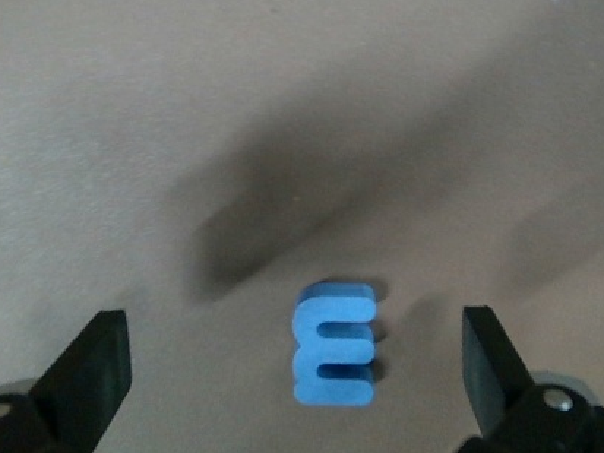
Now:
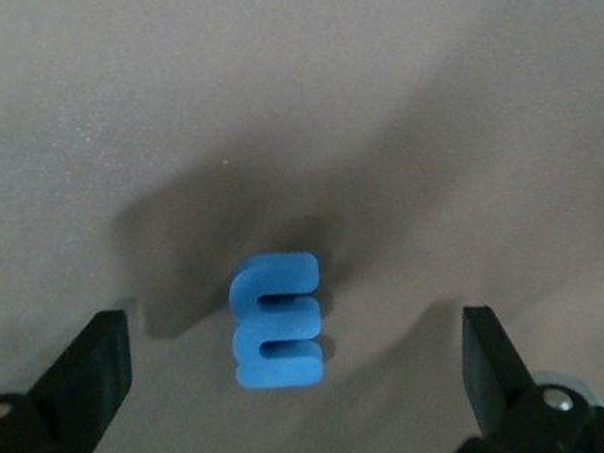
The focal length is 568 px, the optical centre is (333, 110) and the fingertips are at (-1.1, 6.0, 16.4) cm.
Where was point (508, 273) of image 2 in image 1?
[545, 310]
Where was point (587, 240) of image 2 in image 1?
out of view
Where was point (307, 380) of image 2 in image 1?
[358, 401]
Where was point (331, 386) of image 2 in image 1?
[378, 406]
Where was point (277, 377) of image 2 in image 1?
[330, 397]
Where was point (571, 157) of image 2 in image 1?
out of view
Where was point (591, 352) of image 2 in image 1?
out of view
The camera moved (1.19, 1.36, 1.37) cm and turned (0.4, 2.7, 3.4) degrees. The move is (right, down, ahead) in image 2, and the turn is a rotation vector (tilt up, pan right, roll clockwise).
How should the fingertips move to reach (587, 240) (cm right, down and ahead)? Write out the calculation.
In image 1: out of view, so can't triangulate
Depth by eye ≈ 15.8 cm
Right of the camera = (x - centre x) · depth / focal length = (587 - 333) · 15.8 / 568 = 7.1 cm
Down from the camera = (y - centre y) · depth / focal length = (240 - 110) · 15.8 / 568 = 3.6 cm
From the fingertips = (right, down, depth) - fingertips = (7.1, 3.6, 15.8) - (-1.1, 6.0, 16.4) = (8.2, -2.4, -0.6) cm
Would the fingertips close on that exact spot? no
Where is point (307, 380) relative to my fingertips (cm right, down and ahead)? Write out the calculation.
In image 1: (358, 401)
Lens distortion: small
Without the rotation = (358, 401) rotated by (-0.4, -2.7, -3.4) degrees = (349, 404)
Disparity in x = 349 - 307 = 42 px
Pixels from centre = 349 - 333 = 16 px
Depth = (focal length · move right - pixels from centre · move ahead) / disparity = (568 · 1.19 - 16 · 1.37) / 42 = (675.92 - 21.92) / 42 = 654 / 42 = 15.6 cm
Right of the camera = (x - centre x) · depth / focal length = (307 - 333) · 15.6 / 568 = -0.7 cm
Down from the camera = (y - centre y) · depth / focal length = (380 - 110) · 15.6 / 568 = 7.4 cm
From the fingertips = (right, down, depth) - fingertips = (-0.7, 7.4, 15.6) - (-1.1, 6.0, 16.4) = (0.4, 1.4, -0.8) cm
Would the fingertips close on that exact spot? maybe
